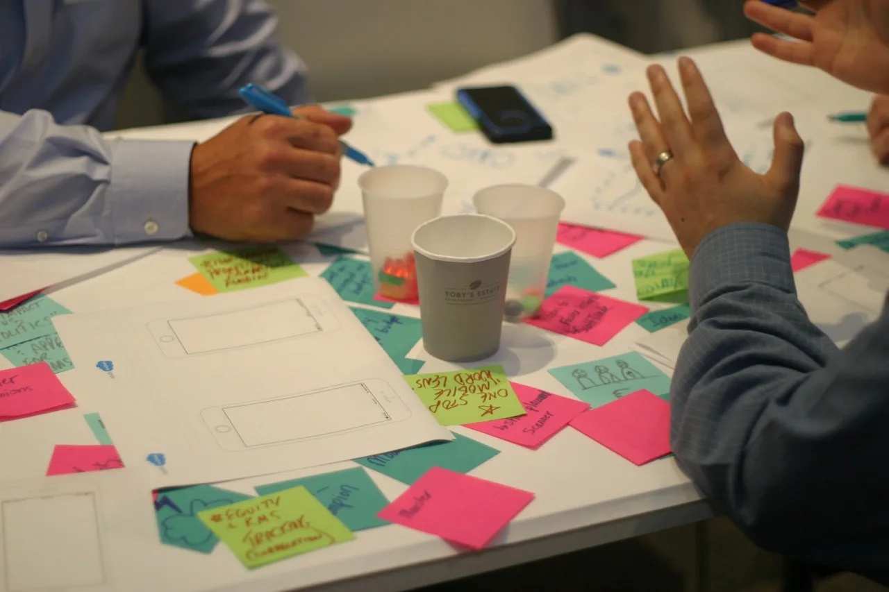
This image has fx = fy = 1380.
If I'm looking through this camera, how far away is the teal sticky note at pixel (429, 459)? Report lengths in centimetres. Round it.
89 centimetres
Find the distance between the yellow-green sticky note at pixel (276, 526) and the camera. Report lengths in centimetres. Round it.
84 centimetres
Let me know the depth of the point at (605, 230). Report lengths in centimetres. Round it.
119 centimetres
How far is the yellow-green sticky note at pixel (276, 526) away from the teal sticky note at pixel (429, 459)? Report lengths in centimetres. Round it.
11 centimetres
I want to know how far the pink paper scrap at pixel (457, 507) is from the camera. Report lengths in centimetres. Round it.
85 centimetres
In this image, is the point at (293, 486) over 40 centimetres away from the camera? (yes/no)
yes
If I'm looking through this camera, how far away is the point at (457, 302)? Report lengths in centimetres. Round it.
97 centimetres
